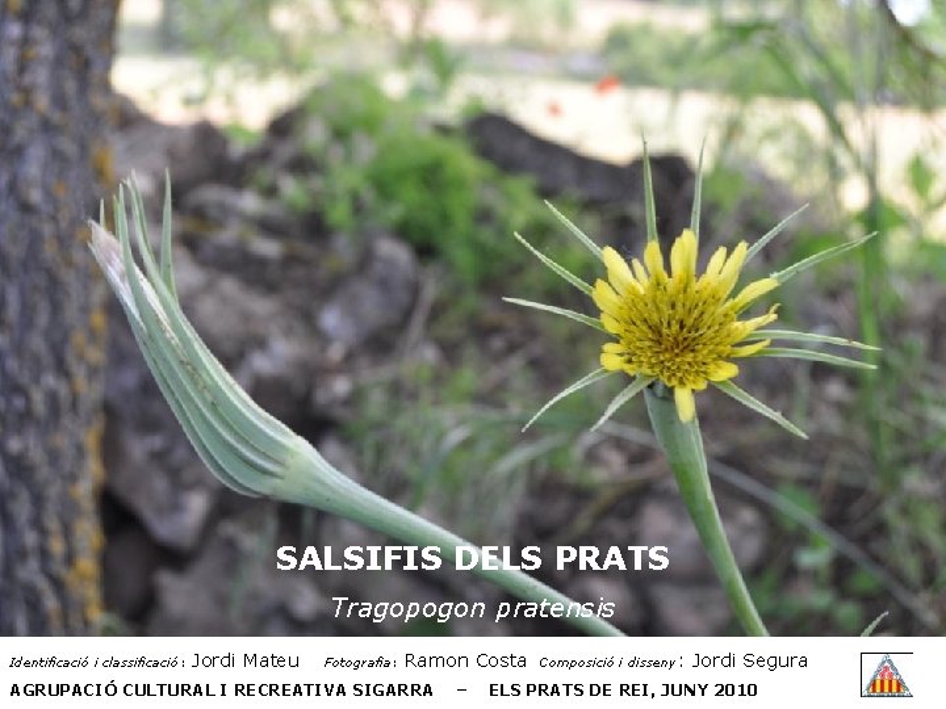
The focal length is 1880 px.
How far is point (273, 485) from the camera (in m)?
0.358
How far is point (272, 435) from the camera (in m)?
0.357
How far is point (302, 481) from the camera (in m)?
0.359
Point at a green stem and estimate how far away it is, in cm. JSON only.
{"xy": [406, 525], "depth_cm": 35.6}
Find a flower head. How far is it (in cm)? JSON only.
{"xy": [685, 315], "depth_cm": 35.4}
